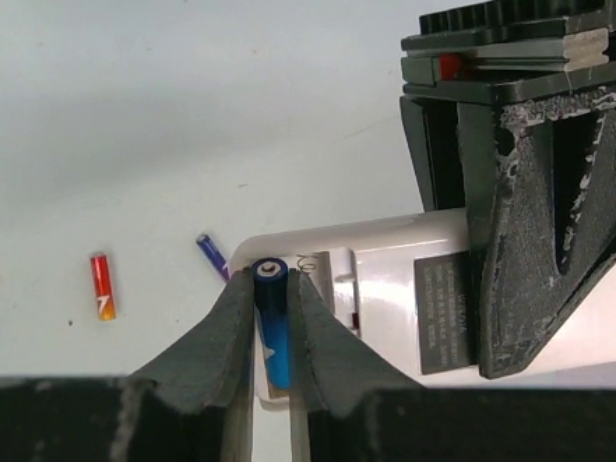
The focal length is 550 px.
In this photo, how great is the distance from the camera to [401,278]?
15.9 cm

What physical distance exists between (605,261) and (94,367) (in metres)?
0.312

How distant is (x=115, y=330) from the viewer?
362 mm

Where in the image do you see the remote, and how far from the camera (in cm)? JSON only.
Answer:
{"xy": [373, 297], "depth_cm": 15.9}

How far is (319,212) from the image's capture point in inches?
19.27

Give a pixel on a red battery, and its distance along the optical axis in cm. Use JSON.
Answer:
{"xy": [102, 285], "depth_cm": 35.2}

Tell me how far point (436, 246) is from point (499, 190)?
28 mm

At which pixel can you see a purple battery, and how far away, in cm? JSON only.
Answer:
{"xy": [213, 251], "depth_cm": 40.9}

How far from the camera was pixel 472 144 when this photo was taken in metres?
0.147

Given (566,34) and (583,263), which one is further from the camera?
(583,263)

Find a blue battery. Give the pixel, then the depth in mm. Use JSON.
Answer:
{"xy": [271, 314], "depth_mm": 134}

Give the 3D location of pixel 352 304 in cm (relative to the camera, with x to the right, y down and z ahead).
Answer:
(1.3, 2.1, 16.0)

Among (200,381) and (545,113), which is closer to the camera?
(200,381)

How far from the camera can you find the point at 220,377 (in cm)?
7.6

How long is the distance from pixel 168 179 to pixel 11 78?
0.121m

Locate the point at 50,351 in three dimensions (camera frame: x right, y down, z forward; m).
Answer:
(-0.161, 0.075, 0.334)

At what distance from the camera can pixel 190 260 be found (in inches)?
15.84

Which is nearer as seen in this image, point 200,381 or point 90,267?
point 200,381

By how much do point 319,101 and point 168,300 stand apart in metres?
0.228

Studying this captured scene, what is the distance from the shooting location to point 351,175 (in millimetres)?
518

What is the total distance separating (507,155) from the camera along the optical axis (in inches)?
5.24
